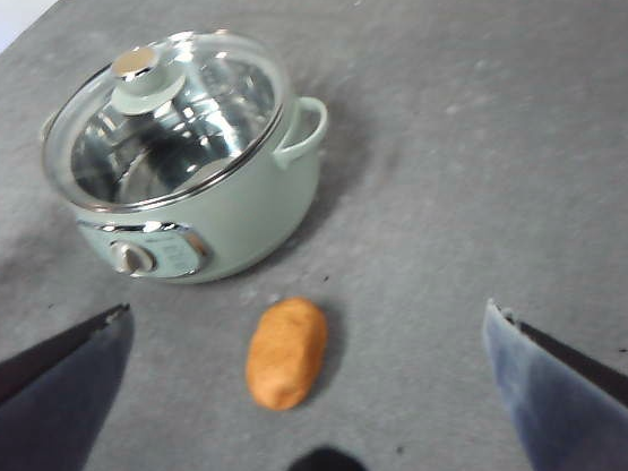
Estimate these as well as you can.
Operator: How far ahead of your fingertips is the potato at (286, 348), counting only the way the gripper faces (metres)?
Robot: about 0.220 metres
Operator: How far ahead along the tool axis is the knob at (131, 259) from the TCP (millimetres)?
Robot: about 285 millimetres
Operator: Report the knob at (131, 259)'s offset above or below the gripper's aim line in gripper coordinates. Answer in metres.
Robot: down by 0.121 metres
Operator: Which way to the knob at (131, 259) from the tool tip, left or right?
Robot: left
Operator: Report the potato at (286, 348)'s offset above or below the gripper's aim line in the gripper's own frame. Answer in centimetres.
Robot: down by 16.6 centimetres
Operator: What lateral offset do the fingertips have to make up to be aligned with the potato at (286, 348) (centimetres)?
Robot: left by 2.5 centimetres
